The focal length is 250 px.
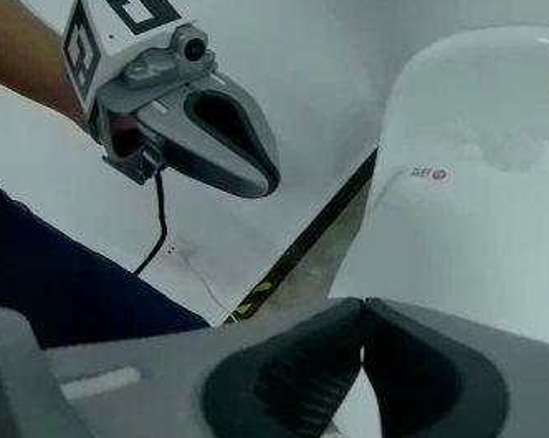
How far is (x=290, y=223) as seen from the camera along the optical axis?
0.98 metres

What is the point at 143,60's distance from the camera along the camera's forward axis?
152 millimetres

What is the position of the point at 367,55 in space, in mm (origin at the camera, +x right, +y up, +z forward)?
(298, 578, 719)

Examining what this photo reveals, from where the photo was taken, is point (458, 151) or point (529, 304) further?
point (458, 151)

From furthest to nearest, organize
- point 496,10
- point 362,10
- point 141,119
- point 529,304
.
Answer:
point 362,10 → point 496,10 → point 529,304 → point 141,119

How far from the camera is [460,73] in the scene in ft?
0.83

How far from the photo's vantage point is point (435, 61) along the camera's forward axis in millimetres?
271

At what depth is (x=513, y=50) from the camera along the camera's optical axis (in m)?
0.17

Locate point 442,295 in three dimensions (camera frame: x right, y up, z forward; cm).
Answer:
(20.3, -10.6, 26.8)

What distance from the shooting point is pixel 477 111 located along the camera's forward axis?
27.4 centimetres

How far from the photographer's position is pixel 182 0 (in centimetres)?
56.3

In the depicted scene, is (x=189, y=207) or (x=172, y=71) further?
(x=189, y=207)

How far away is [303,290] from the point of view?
972 millimetres

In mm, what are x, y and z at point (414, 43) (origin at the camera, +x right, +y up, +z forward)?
(374, 508, 529)

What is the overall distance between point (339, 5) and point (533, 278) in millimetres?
914

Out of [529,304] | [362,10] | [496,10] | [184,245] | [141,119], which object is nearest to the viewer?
[141,119]

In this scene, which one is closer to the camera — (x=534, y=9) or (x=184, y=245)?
(x=534, y=9)

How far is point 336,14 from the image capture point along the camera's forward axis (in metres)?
0.68

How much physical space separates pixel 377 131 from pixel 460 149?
2.387 feet

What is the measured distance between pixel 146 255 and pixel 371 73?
1001mm

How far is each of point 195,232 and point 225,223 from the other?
9.9 centimetres

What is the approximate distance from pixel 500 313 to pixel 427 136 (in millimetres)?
308

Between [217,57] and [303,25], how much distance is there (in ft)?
1.02
